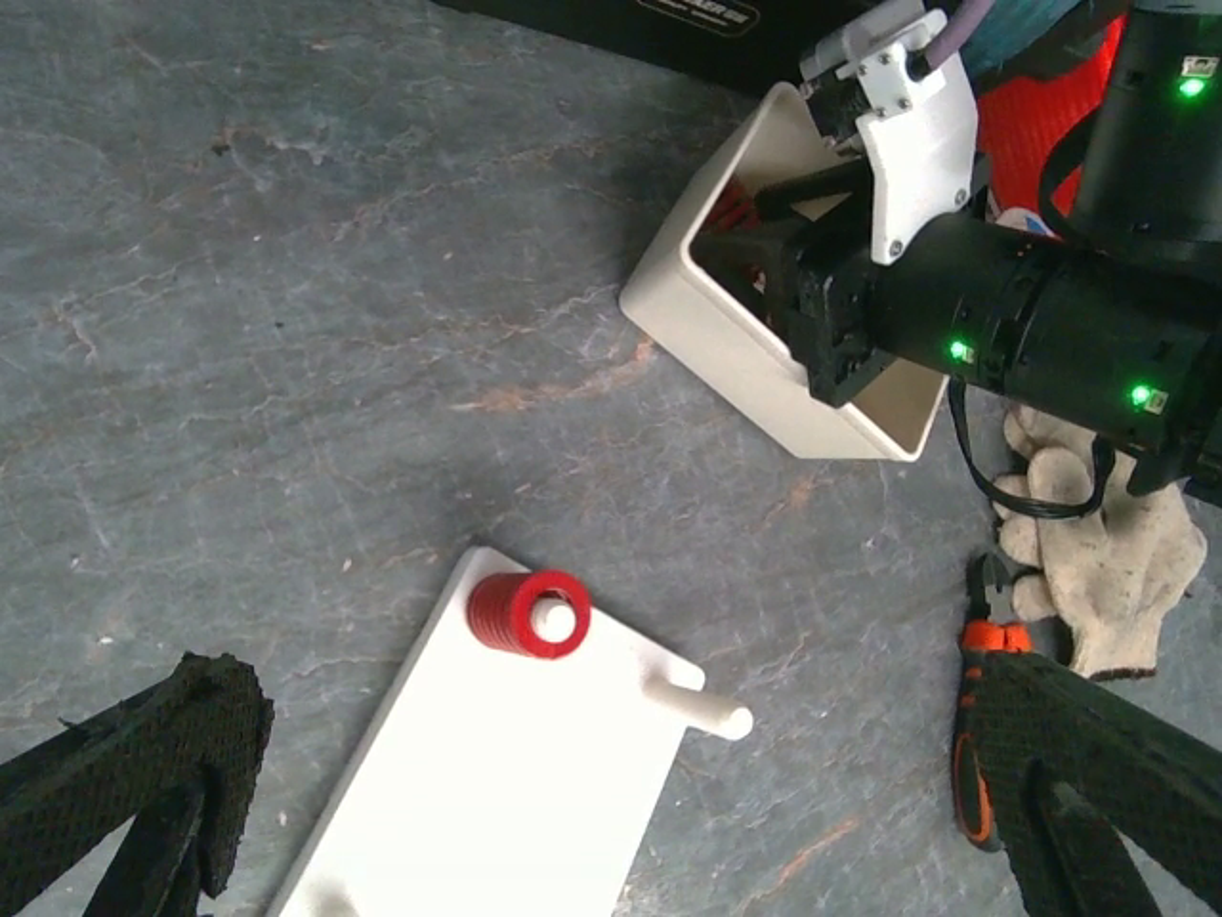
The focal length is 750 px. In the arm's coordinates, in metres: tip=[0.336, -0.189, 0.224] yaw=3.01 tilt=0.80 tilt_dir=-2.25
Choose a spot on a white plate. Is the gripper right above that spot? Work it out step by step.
White plate: at (497, 803)
Going straight down, the gripper lands at: (368, 662)
Offset right in the picture ~ 0.048 m
Offset up in the picture ~ -0.053 m
Picture right, in the arm's axes = (cos(yaw), sin(yaw)) = (cos(3.01), sin(3.01)) = (-0.991, 0.131)
Picture up, in the arm's axes = (-sin(yaw), cos(yaw)) = (-0.131, -0.991)
Move = offset right * picture right + offset up * picture up = 0.048 * (-0.991, 0.131) + (-0.053) * (-0.131, -0.991) = (-0.041, 0.059) m
Goal = tip + move = (0.336, -0.189) + (-0.041, 0.059) = (0.295, -0.130) m
Distance to move = sqrt((-0.041)**2 + 0.059**2) = 0.072 m
Lined up (within 0.02 m)? 0.072 >= 0.02, so no
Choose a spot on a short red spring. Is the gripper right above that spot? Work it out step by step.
Short red spring: at (529, 614)
Going straight down, the gripper lands at: (368, 662)
Offset right in the picture ~ 0.042 m
Offset up in the picture ~ 0.018 m
Picture right, in the arm's axes = (cos(yaw), sin(yaw)) = (cos(3.01), sin(3.01)) = (-0.991, 0.131)
Picture up, in the arm's axes = (-sin(yaw), cos(yaw)) = (-0.131, -0.991)
Move = offset right * picture right + offset up * picture up = 0.042 * (-0.991, 0.131) + 0.018 * (-0.131, -0.991) = (-0.044, -0.012) m
Goal = tip + move = (0.336, -0.189) + (-0.044, -0.012) = (0.292, -0.201) m
Distance to move = sqrt((-0.044)**2 + (-0.012)**2) = 0.046 m
Lined up (within 0.02 m)? 0.046 >= 0.02, so no
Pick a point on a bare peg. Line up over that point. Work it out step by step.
Bare peg: at (697, 703)
Going straight down, the gripper lands at: (368, 662)
Offset right in the picture ~ 0.120 m
Offset up in the picture ~ -0.017 m
Picture right, in the arm's axes = (cos(yaw), sin(yaw)) = (cos(3.01), sin(3.01)) = (-0.991, 0.131)
Picture up, in the arm's axes = (-sin(yaw), cos(yaw)) = (-0.131, -0.991)
Move = offset right * picture right + offset up * picture up = 0.120 * (-0.991, 0.131) + (-0.017) * (-0.131, -0.991) = (-0.117, 0.033) m
Goal = tip + move = (0.336, -0.189) + (-0.117, 0.033) = (0.219, -0.156) m
Distance to move = sqrt((-0.117)**2 + 0.033**2) = 0.122 m
Already lined up (within 0.02 m)? 0.122 >= 0.02, so no
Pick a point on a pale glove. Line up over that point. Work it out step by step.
Pale glove: at (1117, 554)
Going straight down, the gripper lands at: (368, 662)
Offset right in the picture ~ 0.408 m
Offset up in the picture ~ 0.050 m
Picture right, in the arm's axes = (cos(yaw), sin(yaw)) = (cos(3.01), sin(3.01)) = (-0.991, 0.131)
Picture up, in the arm's axes = (-sin(yaw), cos(yaw)) = (-0.131, -0.991)
Move = offset right * picture right + offset up * picture up = 0.408 * (-0.991, 0.131) + 0.050 * (-0.131, -0.991) = (-0.411, 0.004) m
Goal = tip + move = (0.336, -0.189) + (-0.411, 0.004) = (-0.075, -0.185) m
Distance to move = sqrt((-0.411)**2 + 0.004**2) = 0.411 m
Already lined up (within 0.02 m)? 0.411 >= 0.02, so no
